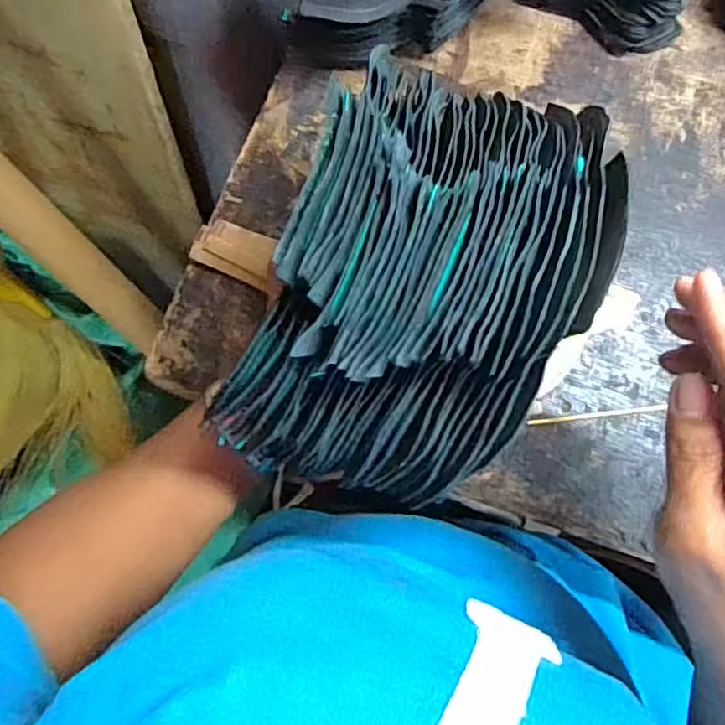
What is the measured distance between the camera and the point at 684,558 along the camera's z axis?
0.739 feet

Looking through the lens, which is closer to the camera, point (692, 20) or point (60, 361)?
point (692, 20)

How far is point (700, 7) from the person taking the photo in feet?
1.368

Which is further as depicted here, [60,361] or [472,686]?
[60,361]

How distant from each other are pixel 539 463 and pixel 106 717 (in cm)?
24.7

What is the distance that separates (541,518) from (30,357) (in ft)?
2.227

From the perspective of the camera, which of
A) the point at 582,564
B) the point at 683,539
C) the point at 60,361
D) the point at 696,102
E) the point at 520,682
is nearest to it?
the point at 683,539

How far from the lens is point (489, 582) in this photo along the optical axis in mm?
333

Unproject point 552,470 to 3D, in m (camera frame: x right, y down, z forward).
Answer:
(0.118, 0.063, 0.377)

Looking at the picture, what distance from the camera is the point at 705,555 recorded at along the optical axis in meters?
0.220

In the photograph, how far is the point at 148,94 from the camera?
1.774ft

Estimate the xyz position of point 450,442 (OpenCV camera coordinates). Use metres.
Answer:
(0.038, 0.031, 0.257)

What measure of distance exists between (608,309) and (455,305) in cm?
19.0

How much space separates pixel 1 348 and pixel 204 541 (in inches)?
23.05

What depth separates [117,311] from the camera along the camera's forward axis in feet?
2.162

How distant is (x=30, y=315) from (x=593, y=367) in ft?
2.149

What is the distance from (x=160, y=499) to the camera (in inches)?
13.36

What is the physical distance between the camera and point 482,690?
242mm

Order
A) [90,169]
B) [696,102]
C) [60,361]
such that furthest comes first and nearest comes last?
[60,361] → [90,169] → [696,102]

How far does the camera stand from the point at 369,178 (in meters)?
0.233

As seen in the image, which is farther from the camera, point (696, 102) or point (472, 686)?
point (696, 102)

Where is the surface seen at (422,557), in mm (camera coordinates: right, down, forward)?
(33, 97, 332)

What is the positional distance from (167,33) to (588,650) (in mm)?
558
